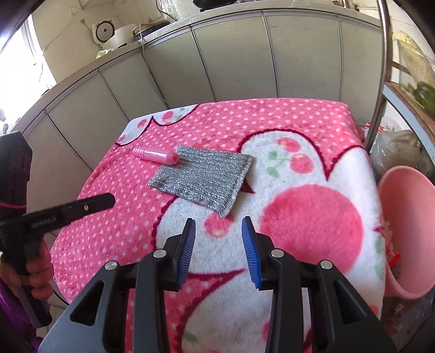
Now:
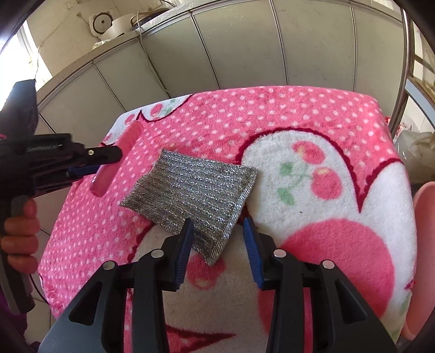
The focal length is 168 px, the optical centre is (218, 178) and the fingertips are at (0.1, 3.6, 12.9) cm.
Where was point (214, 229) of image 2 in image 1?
[225, 193]
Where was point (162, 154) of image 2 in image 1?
[179, 149]
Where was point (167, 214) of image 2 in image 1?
[189, 187]
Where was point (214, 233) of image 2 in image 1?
[225, 196]
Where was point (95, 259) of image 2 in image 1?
[119, 233]
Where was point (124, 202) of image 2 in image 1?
[149, 183]
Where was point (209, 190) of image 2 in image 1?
[219, 170]
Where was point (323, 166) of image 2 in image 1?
[299, 153]
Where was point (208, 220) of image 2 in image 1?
[220, 187]
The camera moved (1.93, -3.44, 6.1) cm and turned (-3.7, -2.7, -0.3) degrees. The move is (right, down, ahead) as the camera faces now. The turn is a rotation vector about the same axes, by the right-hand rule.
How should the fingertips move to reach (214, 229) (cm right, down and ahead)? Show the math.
Match in image 1: (225, 193)
Lens distortion: small
Corrected for the turn = (225, 193) rotated by (3.7, 2.7, 0.3) degrees = (233, 182)
Shift in y = 182 − 229 = -47 px
Pixels from centre = 182 − 178 = 4 px
Depth = (focal length × move down − pixels from centre × move ahead) / shift = (168 × (-3.44) − 4 × 6.1) / (-47) = (-577.92 − 24.4) / (-47) = -602.32 / (-47) = 12.8 cm
Right of the camera = (x − centre x) × depth / focal length = (214 − 218) × 12.8 / 168 = -0.3 cm
Down from the camera = (y − centre y) × depth / focal length = (229 − 178) × 12.8 / 168 = 3.9 cm
From the fingertips = (right, down, depth) − fingertips = (-0.3, 3.9, 12.8) − (0.1, 3.6, 12.9) = (-0.4, 0.3, -0.1) cm
Between the fingers? yes
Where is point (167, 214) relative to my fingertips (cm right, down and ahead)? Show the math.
Match in image 1: (189, 187)
Lens distortion: small
Corrected for the turn = (189, 187) rotated by (3.7, 2.7, 0.3) degrees = (197, 176)
Shift in y = 176 − 214 = -38 px
Pixels from centre = 176 − 178 = -2 px
Depth = (focal length × move down − pixels from centre × move ahead) / shift = (168 × (-3.44) − (-2) × 6.1) / (-38) = (-577.92 − (-12.2)) / (-38) = -565.72 / (-38) = 14.9 cm
Right of the camera ≈ -4.7 cm
Down from the camera ≈ 3.3 cm
From the fingertips = (right, down, depth) − fingertips = (-4.7, 3.3, 14.9) − (0.1, 3.6, 12.9) = (-4.8, -0.3, 2.0) cm
Between the fingers? no
